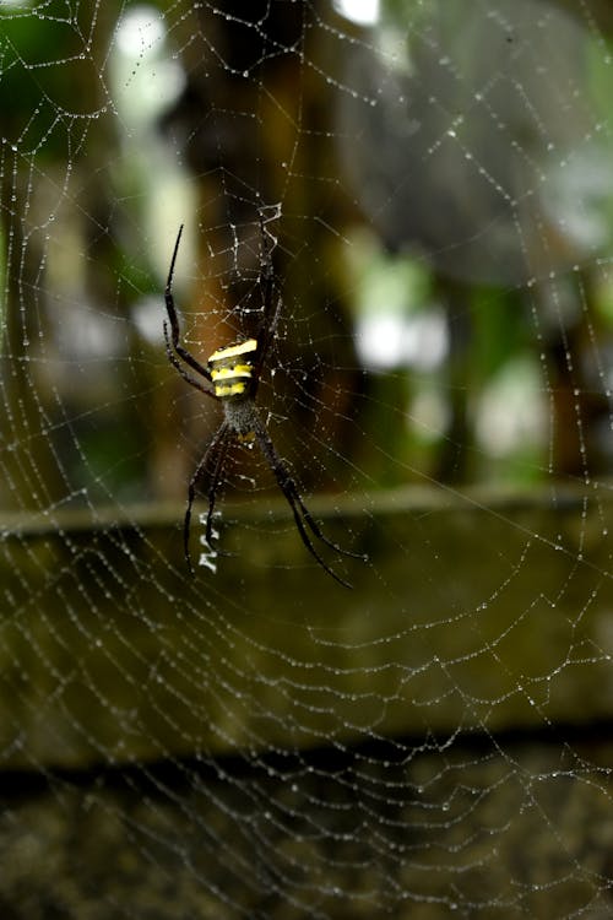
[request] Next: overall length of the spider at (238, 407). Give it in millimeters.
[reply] At its longest, the spider at (238, 407) measures roughly 60 mm.
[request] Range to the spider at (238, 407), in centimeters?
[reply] The distance from the camera to the spider at (238, 407) is 23.5 cm.
